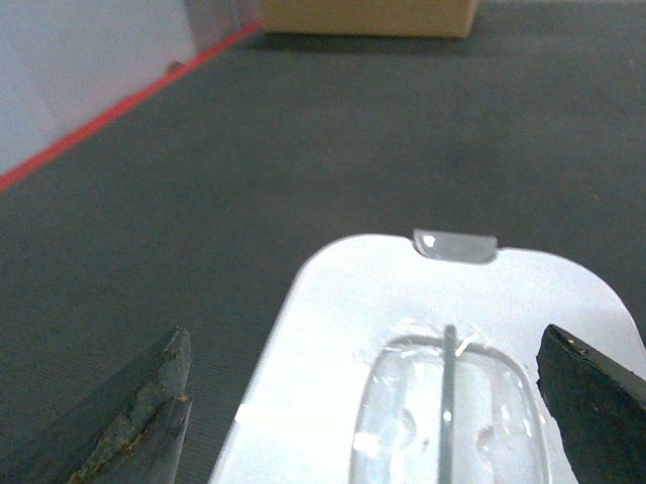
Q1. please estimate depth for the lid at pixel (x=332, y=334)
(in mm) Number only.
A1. 272

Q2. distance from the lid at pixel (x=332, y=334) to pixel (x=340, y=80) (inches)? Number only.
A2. 21.5

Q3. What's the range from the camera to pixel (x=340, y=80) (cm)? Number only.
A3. 69.2

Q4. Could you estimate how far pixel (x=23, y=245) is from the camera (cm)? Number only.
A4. 39.6

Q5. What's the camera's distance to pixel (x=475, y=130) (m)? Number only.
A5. 0.517

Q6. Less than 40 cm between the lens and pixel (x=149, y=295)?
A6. Yes

